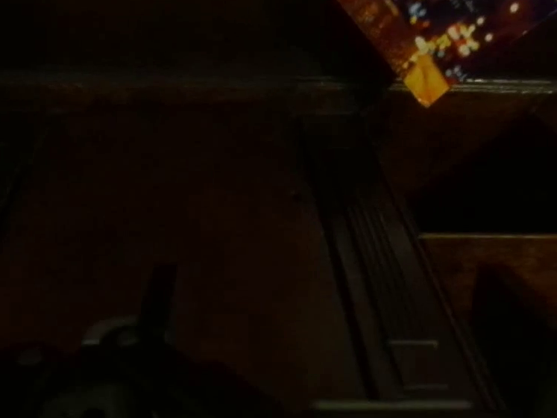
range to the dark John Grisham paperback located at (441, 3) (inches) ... 11.3
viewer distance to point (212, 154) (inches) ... 12.4
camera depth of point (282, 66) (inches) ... 13.7
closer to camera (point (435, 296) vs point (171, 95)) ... point (435, 296)
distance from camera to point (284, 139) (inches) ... 13.2
